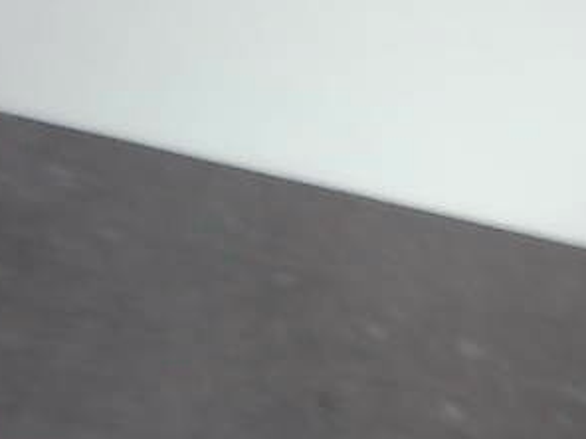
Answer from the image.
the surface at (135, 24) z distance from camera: 27.5 inches
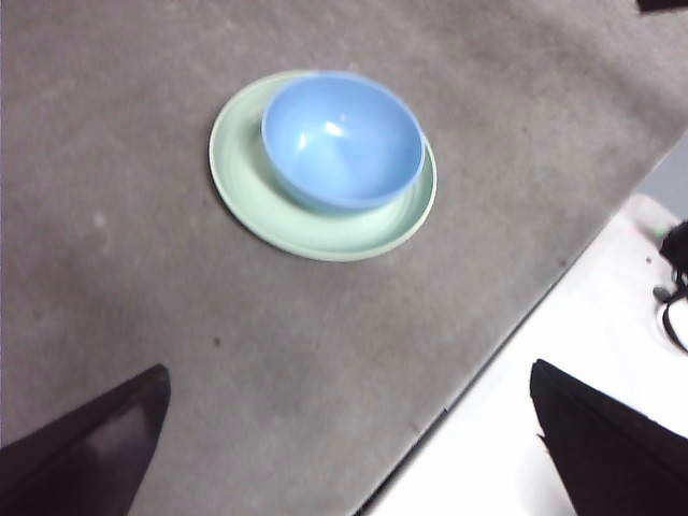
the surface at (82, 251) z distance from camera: 14.5 inches
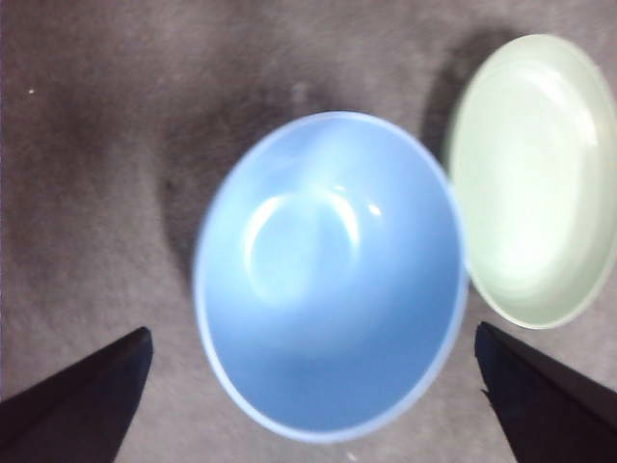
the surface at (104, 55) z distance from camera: 7.3 inches
